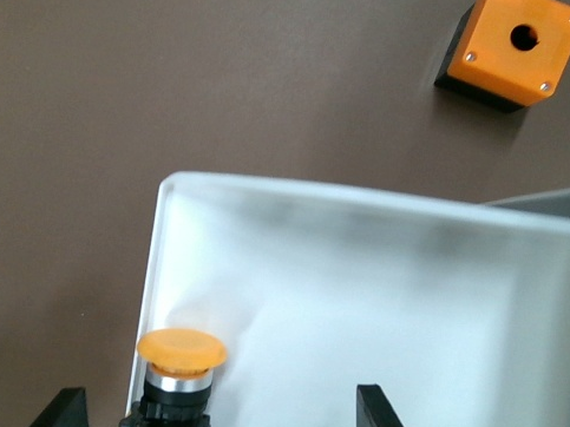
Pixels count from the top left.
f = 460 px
Query: Is it the case that the spot at column 419, row 375 is closer to the camera than the spot at column 449, row 90?
1. Yes 2. No
Result: 1
Query: Is it the case that the spot at column 244, row 406 is closer to the camera than the spot at column 151, row 99?
1. Yes 2. No
Result: 1
Query: Is it the case that the spot at column 105, row 4 is closer to the camera than the spot at column 179, row 243?
1. No 2. Yes
Result: 1
Query: Work out how far the spot at column 374, row 319 is from the camera's viewpoint.
1. 22.4 centimetres 2. 46.3 centimetres 3. 10.9 centimetres 4. 5.3 centimetres
Result: 1
Query: Q: distance between the spot at column 151, row 99 and the spot at column 244, row 406?
1. 30.6 centimetres 2. 12.5 centimetres 3. 48.0 centimetres 4. 19.5 centimetres
Result: 1
